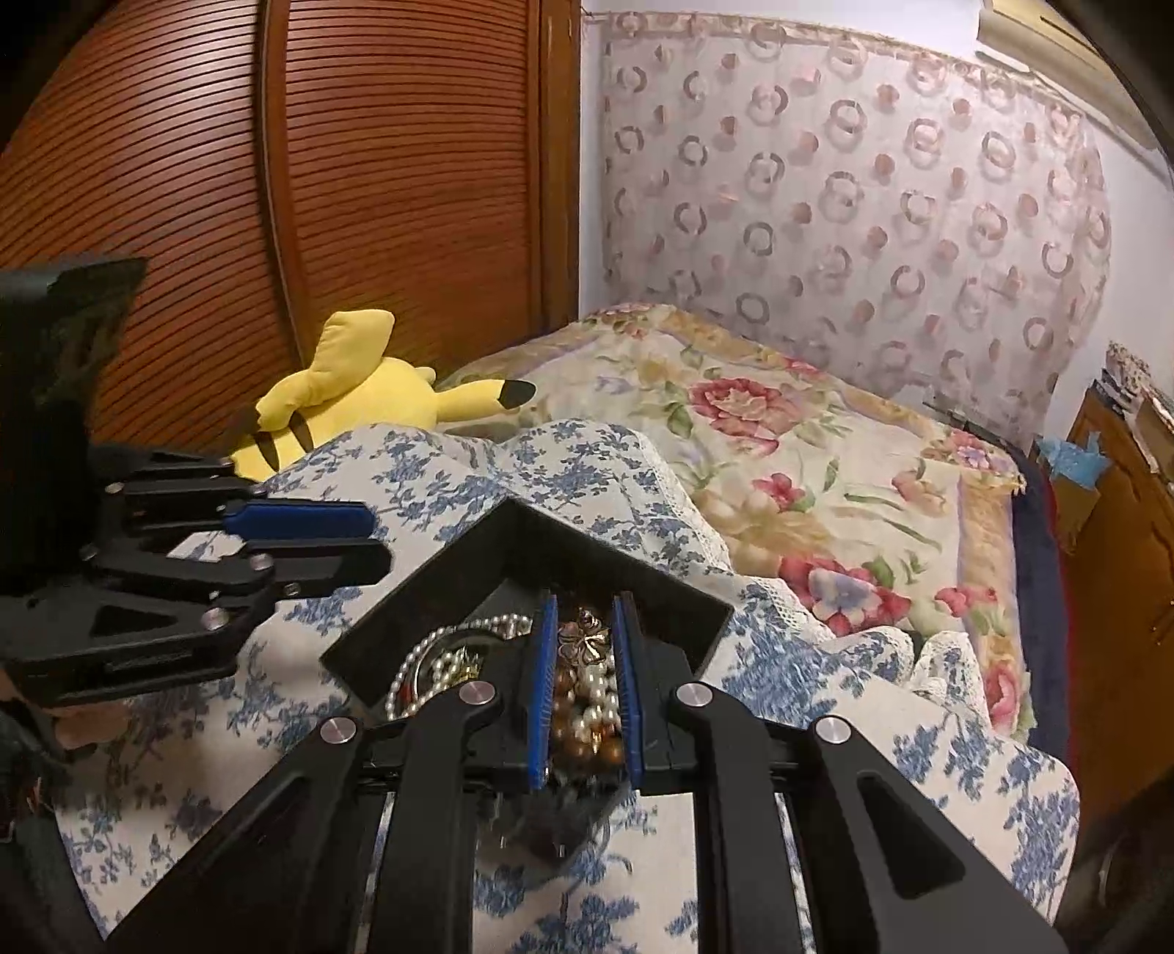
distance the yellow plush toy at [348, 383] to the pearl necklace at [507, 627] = 0.525 metres.
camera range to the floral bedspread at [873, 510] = 0.713 metres.
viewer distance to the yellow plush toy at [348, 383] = 0.577 metres.
